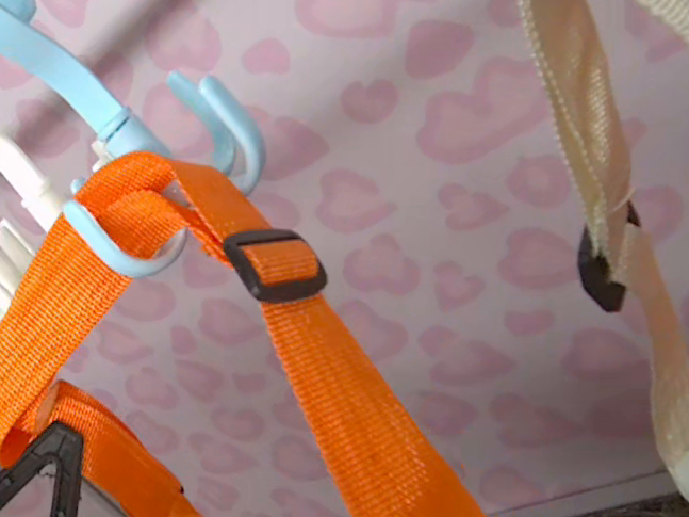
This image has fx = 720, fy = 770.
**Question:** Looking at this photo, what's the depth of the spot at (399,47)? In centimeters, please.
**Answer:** Roughly 56.3 cm from the viewpoint.

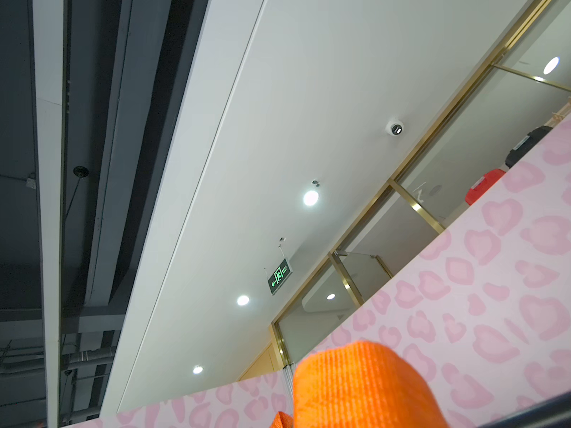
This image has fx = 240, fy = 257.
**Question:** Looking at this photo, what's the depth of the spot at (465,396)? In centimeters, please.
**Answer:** Roughly 49.0 cm from the viewpoint.

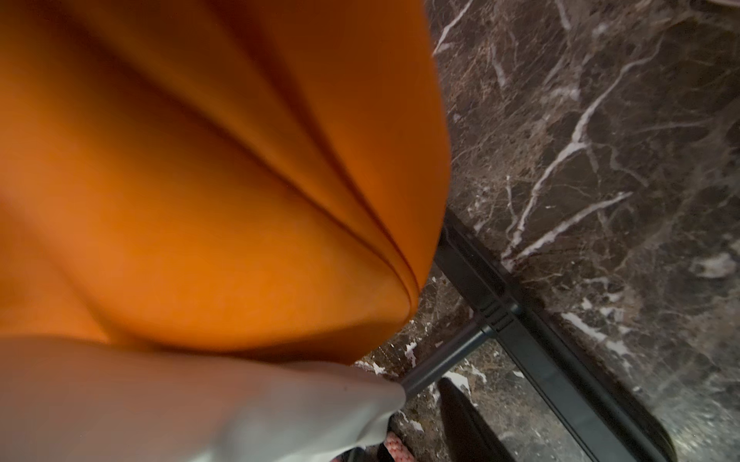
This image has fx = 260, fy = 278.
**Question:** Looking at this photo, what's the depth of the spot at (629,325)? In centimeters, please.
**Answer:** Roughly 14.6 cm from the viewpoint.

